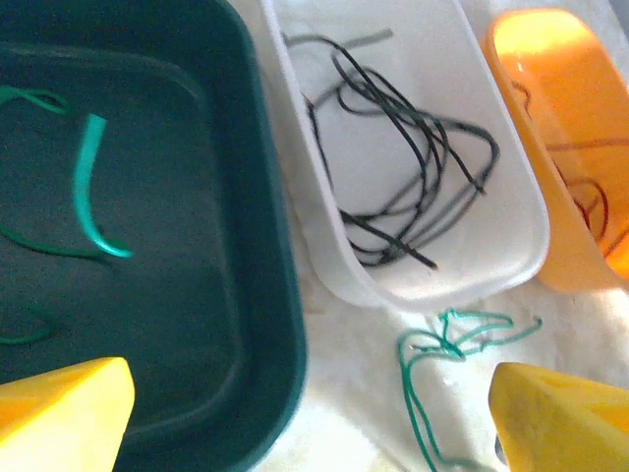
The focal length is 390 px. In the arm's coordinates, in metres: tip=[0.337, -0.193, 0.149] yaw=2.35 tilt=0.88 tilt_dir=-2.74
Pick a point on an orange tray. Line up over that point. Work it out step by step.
Orange tray: at (560, 83)
Where the gripper would land: (210, 378)
Offset right in the picture ≈ 0.310 m
Offset up in the picture ≈ 0.276 m
Picture right, in the arm's axes = (cos(yaw), sin(yaw)) = (cos(2.35), sin(2.35)) = (-0.703, 0.711)
Picture up, in the arm's axes = (-sin(yaw), cos(yaw)) = (-0.711, -0.703)
Move = offset right × picture right + offset up × picture up = 0.310 × (-0.703, 0.711) + 0.276 × (-0.711, -0.703) = (-0.414, 0.026) m
Target = tip + move = (0.337, -0.193) + (-0.414, 0.026) = (-0.077, -0.167) m
Length of the move = √((-0.414)² + 0.026²) = 0.415 m
Lined up to begin with (within 0.02 m)? 0.415 ≥ 0.02, so no
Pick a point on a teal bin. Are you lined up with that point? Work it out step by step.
Teal bin: at (200, 312)
Where the gripper would land: (210, 378)
Offset right in the picture ≈ -0.009 m
Offset up in the picture ≈ 0.035 m
Picture right, in the arm's axes = (cos(yaw), sin(yaw)) = (cos(2.35), sin(2.35)) = (-0.703, 0.711)
Picture up, in the arm's axes = (-sin(yaw), cos(yaw)) = (-0.711, -0.703)
Move = offset right × picture right + offset up × picture up = -0.009 × (-0.703, 0.711) + 0.035 × (-0.711, -0.703) = (-0.019, -0.031) m
Target = tip + move = (0.337, -0.193) + (-0.019, -0.031) = (0.318, -0.224) m
Length of the move = √((-0.019)² + (-0.031)²) = 0.036 m
Lined up (within 0.02 m)? 0.036 ≥ 0.02, so no
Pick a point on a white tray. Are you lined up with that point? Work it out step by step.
White tray: at (494, 250)
Where the gripper would land: (210, 378)
Offset right in the picture ≈ 0.185 m
Offset up in the picture ≈ 0.086 m
Picture right, in the arm's axes = (cos(yaw), sin(yaw)) = (cos(2.35), sin(2.35)) = (-0.703, 0.711)
Picture up, in the arm's axes = (-sin(yaw), cos(yaw)) = (-0.711, -0.703)
Move = offset right × picture right + offset up × picture up = 0.185 × (-0.703, 0.711) + 0.086 × (-0.711, -0.703) = (-0.191, 0.071) m
Target = tip + move = (0.337, -0.193) + (-0.191, 0.071) = (0.146, -0.122) m
Length of the move = √((-0.191)² + 0.071²) = 0.204 m
Lined up (within 0.02 m)? 0.204 ≥ 0.02, so no
